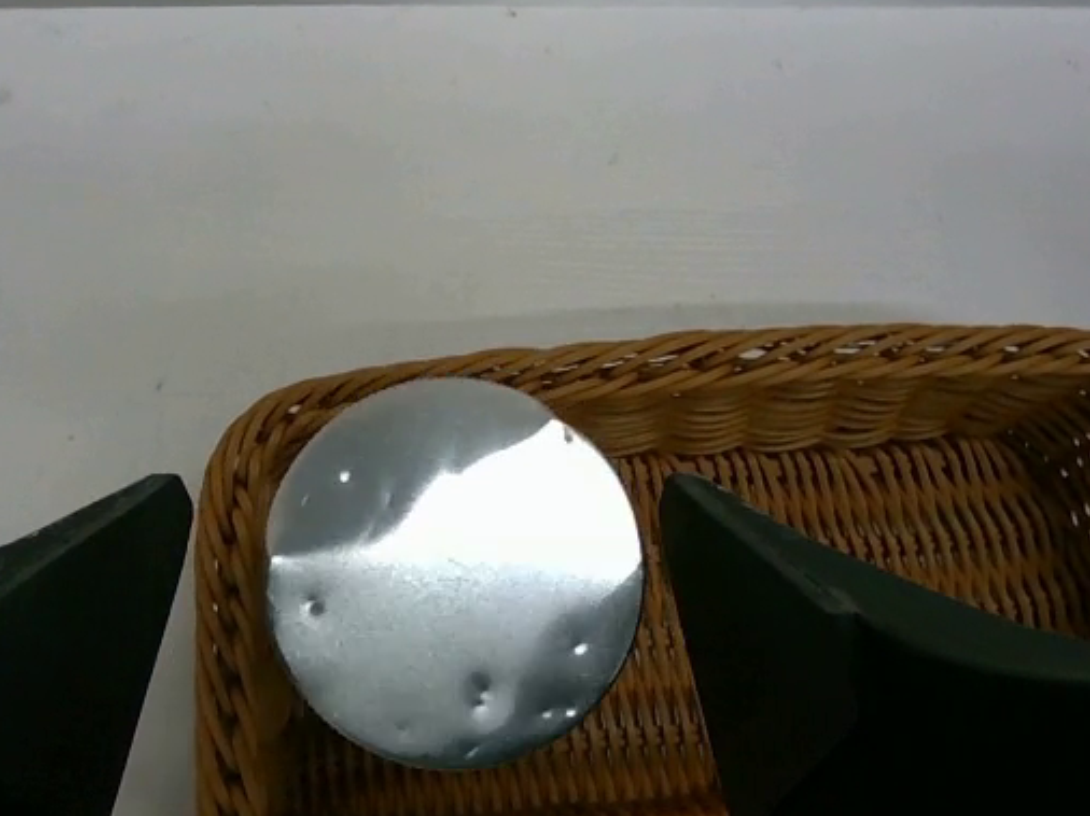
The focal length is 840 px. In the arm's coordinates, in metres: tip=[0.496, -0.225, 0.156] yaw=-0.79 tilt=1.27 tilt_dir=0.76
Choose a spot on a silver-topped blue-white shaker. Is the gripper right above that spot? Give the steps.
Silver-topped blue-white shaker: at (455, 565)
Where the gripper would land: (420, 495)
Gap right in the picture ≈ 0.004 m
Gap up in the picture ≈ -0.017 m
Picture right, in the arm's axes = (cos(yaw), sin(yaw)) = (cos(-0.79), sin(-0.79)) = (0.704, -0.710)
Picture up, in the arm's axes = (-sin(yaw), cos(yaw)) = (0.710, 0.704)
Move = gap right × picture right + gap up × picture up = 0.004 × (0.704, -0.710) + (-0.017) × (0.710, 0.704) = (-0.009, -0.015) m
New position = tip + move = (0.496, -0.225) + (-0.009, -0.015) = (0.487, -0.240) m
Distance to move = √((-0.009)² + (-0.015)²) = 0.017 m
Lined up (within 0.02 m)? 0.017 < 0.02, so yes
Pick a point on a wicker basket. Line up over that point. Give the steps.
Wicker basket: at (808, 358)
Where the gripper would land: (420, 495)
Gap right in the picture ≈ 0.118 m
Gap up in the picture ≈ 0.065 m
Picture right, in the arm's axes = (cos(yaw), sin(yaw)) = (cos(-0.79), sin(-0.79)) = (0.704, -0.710)
Picture up, in the arm's axes = (-sin(yaw), cos(yaw)) = (0.710, 0.704)
Move = gap right × picture right + gap up × picture up = 0.118 × (0.704, -0.710) + 0.065 × (0.710, 0.704) = (0.129, -0.038) m
New position = tip + move = (0.496, -0.225) + (0.129, -0.038) = (0.625, -0.263) m
Distance to move = √(0.129² + (-0.038)²) = 0.134 m
Lined up before the move (within 0.02 m)? 0.134 ≥ 0.02, so no
